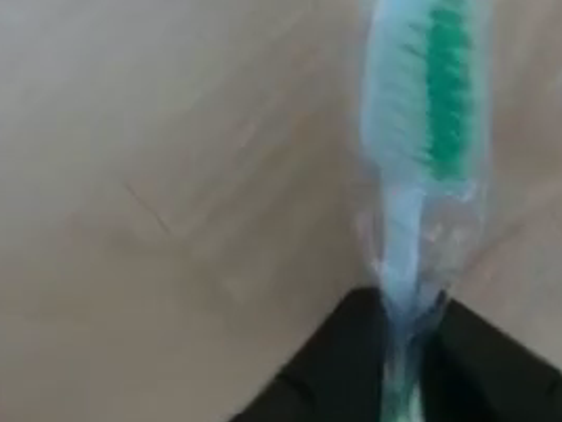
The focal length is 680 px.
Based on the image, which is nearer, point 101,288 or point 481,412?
point 481,412

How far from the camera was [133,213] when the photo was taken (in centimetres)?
10.2

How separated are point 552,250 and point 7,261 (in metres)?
0.082

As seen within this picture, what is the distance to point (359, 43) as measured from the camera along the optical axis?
93mm

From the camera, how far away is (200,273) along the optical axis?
4.10 inches

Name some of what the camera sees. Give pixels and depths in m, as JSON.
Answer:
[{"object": "green-bristled toothbrush", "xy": [420, 61], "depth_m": 0.093}]

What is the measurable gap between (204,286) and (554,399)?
0.055 metres

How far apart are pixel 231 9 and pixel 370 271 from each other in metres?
0.043

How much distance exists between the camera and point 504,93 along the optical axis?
94mm

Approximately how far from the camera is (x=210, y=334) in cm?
10.7

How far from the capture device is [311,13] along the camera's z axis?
92 millimetres

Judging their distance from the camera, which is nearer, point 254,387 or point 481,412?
point 481,412

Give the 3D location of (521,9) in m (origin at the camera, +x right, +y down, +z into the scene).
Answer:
(0.033, -0.028, 0.091)

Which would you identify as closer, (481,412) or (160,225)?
(481,412)

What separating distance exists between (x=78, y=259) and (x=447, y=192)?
56 mm

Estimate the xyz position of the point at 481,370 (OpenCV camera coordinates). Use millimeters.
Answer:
(23, 18, 75)

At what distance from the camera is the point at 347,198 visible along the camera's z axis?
3.92 inches

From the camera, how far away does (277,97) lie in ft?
0.313
